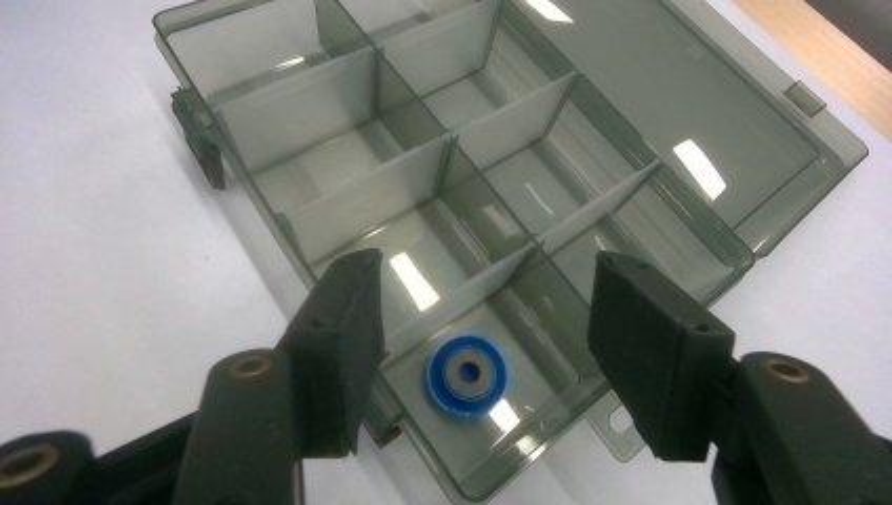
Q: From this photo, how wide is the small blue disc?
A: About 1.1 inches.
